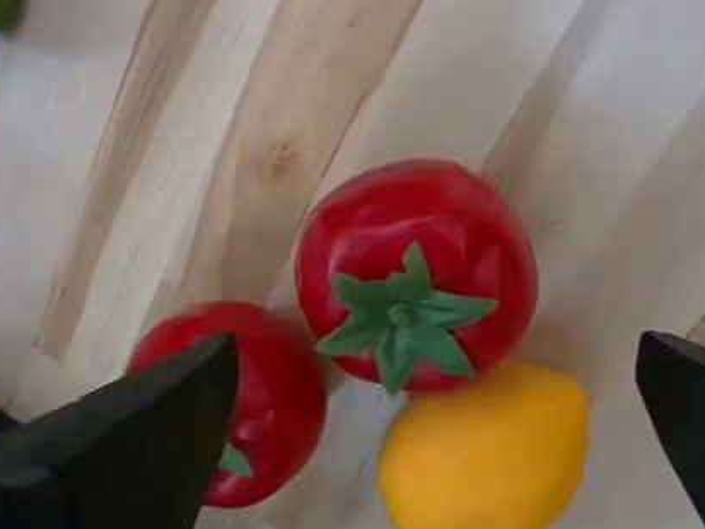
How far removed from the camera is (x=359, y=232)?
144 millimetres

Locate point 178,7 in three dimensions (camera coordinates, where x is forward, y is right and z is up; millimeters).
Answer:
(196, -61, 90)

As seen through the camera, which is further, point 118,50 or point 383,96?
point 118,50

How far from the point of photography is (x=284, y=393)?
17.9 centimetres

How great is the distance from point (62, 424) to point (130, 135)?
6.62 inches

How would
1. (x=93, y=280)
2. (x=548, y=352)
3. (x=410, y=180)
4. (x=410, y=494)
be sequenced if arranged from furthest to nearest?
1. (x=93, y=280)
2. (x=548, y=352)
3. (x=410, y=494)
4. (x=410, y=180)

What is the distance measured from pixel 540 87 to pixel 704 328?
0.099 metres

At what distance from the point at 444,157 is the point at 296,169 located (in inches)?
2.13

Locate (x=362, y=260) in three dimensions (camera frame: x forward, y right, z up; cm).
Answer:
(14.4, 0.3, 0.1)

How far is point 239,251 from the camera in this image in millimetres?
219

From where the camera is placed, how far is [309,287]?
154 mm

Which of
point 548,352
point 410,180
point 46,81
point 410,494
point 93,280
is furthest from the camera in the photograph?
point 93,280

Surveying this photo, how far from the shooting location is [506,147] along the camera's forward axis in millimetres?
180

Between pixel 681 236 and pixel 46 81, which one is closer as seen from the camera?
pixel 681 236

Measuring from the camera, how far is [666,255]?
0.176 meters

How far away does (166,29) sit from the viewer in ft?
0.656

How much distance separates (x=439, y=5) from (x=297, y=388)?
0.131 metres

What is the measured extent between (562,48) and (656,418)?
11.8cm

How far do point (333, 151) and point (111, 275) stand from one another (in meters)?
0.113

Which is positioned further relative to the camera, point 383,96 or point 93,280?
point 93,280

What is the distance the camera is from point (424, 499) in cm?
16.6

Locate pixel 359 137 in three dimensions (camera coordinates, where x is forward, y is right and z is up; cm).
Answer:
(19.3, 0.3, 4.4)

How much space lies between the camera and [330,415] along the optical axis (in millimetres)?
230
